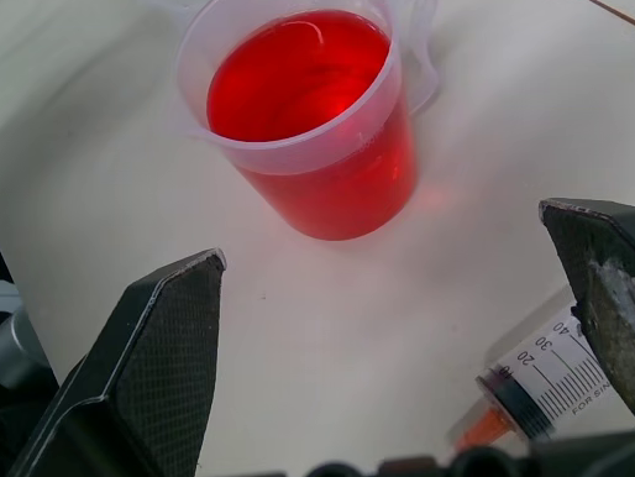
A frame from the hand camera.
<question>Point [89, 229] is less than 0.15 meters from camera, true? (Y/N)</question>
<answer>N</answer>
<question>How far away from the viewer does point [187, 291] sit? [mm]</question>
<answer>about 84 millimeters</answer>
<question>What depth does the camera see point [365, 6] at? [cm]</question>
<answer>about 18.7 centimeters</answer>
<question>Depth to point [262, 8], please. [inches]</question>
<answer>about 8.1 inches</answer>
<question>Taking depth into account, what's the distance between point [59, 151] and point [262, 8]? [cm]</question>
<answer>about 17.4 centimeters</answer>
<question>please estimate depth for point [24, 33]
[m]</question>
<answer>about 0.355 meters</answer>
